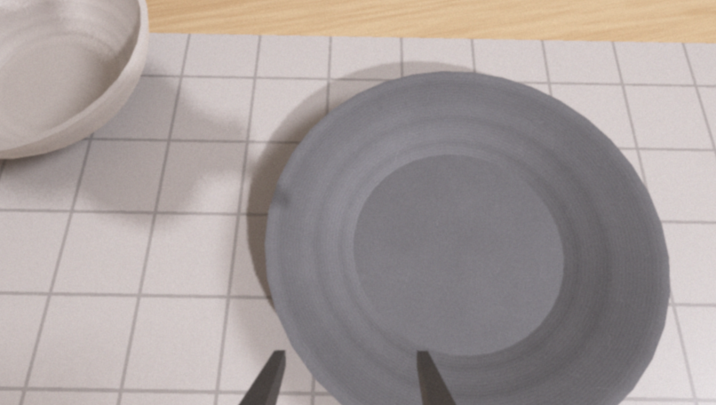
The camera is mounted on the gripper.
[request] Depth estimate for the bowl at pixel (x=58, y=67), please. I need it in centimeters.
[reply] Maybe 26.0 cm.
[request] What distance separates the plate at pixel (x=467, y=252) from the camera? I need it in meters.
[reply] Its depth is about 0.221 m.
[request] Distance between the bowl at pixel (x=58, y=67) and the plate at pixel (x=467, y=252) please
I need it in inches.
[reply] My estimate is 9.1 in.
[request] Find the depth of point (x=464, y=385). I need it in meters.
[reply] About 0.193 m.
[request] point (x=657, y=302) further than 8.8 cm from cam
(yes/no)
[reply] yes
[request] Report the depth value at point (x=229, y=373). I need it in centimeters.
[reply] 20.4 cm.
